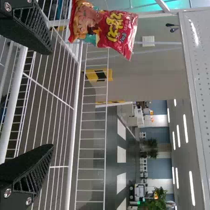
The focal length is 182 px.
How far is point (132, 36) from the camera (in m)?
0.572
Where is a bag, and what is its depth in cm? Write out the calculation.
Pixel: (103, 26)
Opposite edges: (70, 18), (135, 37)
Apparent span = √((135 - 70)² + (37 - 18)²) = 68 px
Actual span ≈ 20.3 cm
Depth = focal length · actual span / apparent span = 182 · 20.3 / 68 = 54.3 cm
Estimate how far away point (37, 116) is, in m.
0.644
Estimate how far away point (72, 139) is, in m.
0.524
